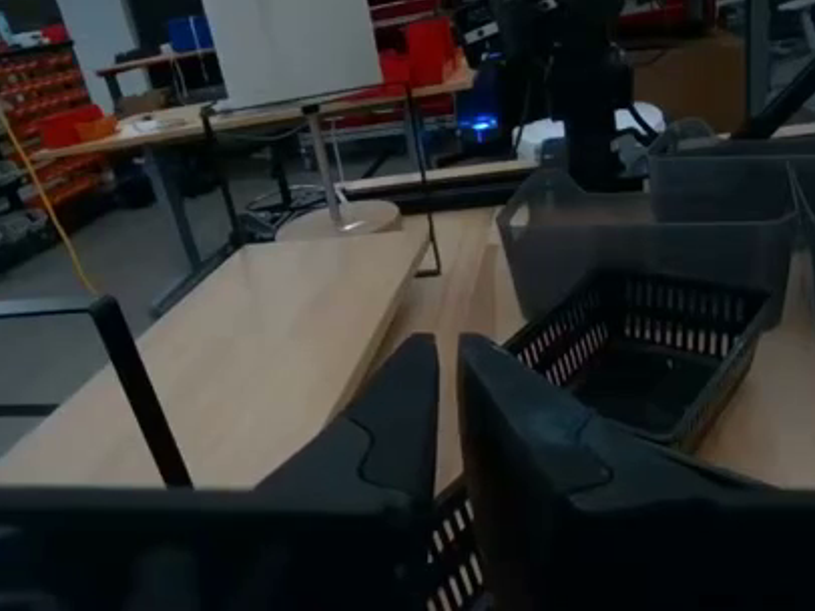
The black baskets located at 635,338 sits 37 cm from the gripper's fingertips.
